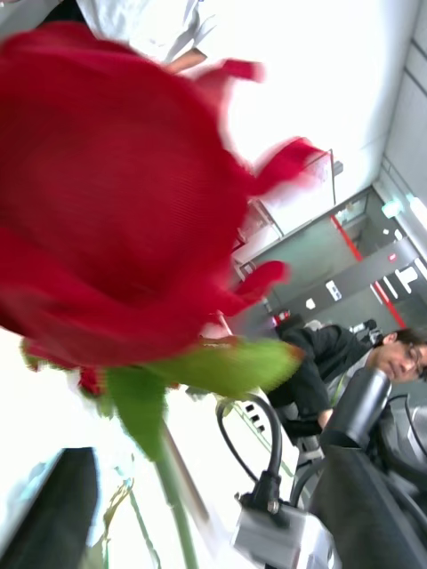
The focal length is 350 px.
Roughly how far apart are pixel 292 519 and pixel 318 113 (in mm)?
3434

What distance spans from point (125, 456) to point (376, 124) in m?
4.125

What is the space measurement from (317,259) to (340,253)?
11.87 inches

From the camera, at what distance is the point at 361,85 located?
3.037 meters

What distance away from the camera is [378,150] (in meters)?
4.070

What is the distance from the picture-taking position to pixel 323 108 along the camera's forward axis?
3025 mm

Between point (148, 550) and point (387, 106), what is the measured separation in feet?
13.570

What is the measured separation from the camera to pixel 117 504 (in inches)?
16.86

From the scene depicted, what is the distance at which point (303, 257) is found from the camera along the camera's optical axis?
4.764 metres

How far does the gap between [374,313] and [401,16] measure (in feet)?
9.303

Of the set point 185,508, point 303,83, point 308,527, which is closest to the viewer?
point 308,527

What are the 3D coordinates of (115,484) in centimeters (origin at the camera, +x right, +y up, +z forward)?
(-12.3, -25.5, 44.2)

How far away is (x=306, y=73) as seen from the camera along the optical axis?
8.603ft

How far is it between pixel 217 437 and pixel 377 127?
397.1cm

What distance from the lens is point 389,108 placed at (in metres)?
3.505

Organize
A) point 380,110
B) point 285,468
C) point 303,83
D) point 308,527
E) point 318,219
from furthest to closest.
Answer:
1. point 318,219
2. point 380,110
3. point 303,83
4. point 285,468
5. point 308,527

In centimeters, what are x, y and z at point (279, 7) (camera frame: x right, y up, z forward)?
(41.5, 168.7, 209.4)

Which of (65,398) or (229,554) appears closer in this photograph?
(65,398)

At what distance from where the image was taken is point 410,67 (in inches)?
122.66

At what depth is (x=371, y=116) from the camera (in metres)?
3.475

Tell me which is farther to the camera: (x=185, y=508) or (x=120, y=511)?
(x=185, y=508)

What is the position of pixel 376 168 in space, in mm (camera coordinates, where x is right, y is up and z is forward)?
(2102, 1482, 4407)

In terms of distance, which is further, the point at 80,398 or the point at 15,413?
the point at 80,398
